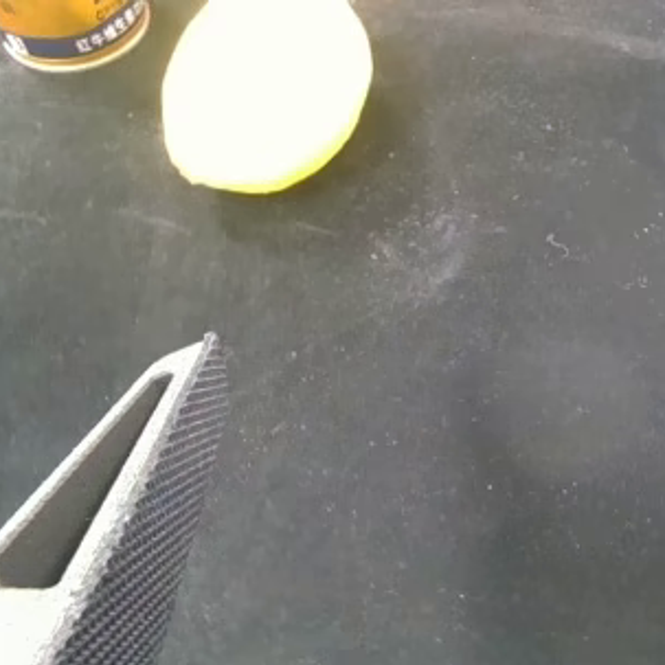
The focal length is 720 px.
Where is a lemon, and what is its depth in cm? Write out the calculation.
Position in the image: (266, 93)
Edges: (161, 97), (367, 97)
Size in the image = 367 − 161 = 206 px
Real size ≈ 7.1 cm
Depth = focal length × real size ÷ size in the image = 720 × 7.1 ÷ 206 = 24.8 cm
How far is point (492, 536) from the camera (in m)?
0.217
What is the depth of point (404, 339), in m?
0.247
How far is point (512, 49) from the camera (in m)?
0.311
